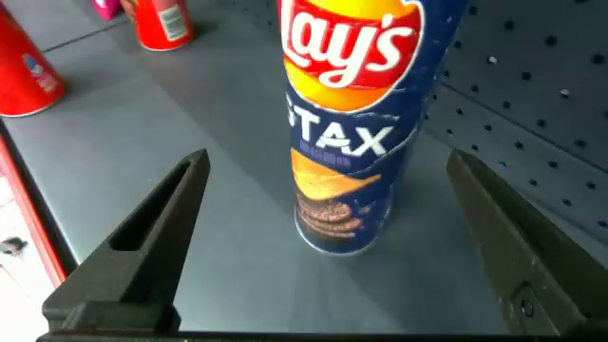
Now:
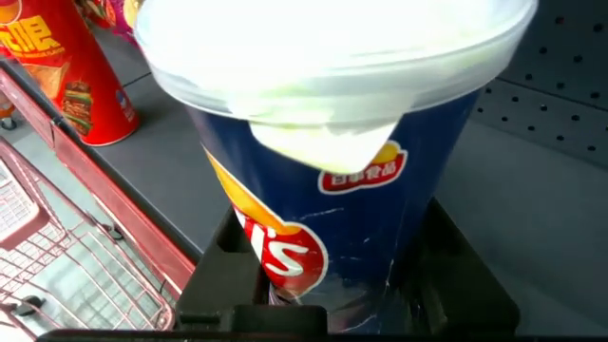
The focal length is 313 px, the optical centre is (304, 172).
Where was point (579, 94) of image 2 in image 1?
[527, 121]
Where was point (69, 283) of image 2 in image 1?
hidden
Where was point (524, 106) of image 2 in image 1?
[473, 124]
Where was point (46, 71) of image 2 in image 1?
out of view
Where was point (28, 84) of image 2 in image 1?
out of view
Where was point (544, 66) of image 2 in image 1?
[496, 82]
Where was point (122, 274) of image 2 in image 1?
hidden
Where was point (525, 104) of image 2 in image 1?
[474, 122]
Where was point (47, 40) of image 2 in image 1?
out of view
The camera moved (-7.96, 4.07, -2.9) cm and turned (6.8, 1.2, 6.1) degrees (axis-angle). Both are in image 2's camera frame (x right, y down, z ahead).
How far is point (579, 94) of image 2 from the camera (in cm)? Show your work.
Match in image 1: (527, 121)
Lens distortion: small
Corrected for the turn = (527, 121) rotated by (-6.8, -1.2, -6.1) degrees = (509, 137)
Shift in x = 509 − 579 = -70 px
Pixels from centre = 509 − 304 = 205 px
Depth = (focal length × move right − pixels from centre × move ahead) / shift = (313 × (-7.96) − 205 × (-2.9)) / (-70) = (-2491.48 − (-594.5)) / (-70) = -1896.98 / (-70) = 27.1 cm
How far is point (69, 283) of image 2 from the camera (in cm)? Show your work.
Match in image 1: hidden, so can't triangulate
Depth ≈ 119.0 cm
